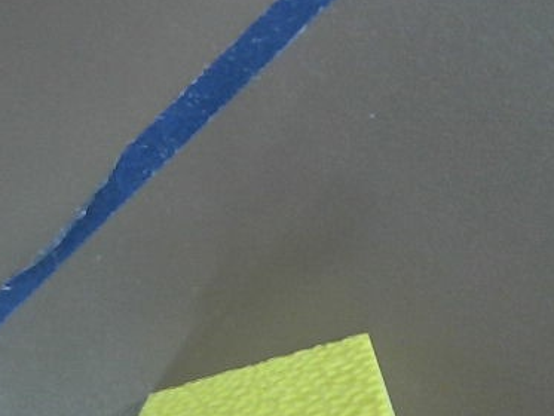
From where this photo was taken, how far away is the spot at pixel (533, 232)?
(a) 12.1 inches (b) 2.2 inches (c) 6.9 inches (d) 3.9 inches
c

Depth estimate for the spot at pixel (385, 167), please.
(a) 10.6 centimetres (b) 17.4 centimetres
b

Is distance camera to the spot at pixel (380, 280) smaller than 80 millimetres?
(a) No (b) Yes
a

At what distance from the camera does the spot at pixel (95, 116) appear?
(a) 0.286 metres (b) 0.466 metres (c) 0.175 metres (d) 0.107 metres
c

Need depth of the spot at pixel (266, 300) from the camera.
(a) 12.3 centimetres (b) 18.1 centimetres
b

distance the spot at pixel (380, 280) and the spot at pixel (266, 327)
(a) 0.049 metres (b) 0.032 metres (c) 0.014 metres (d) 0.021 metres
b

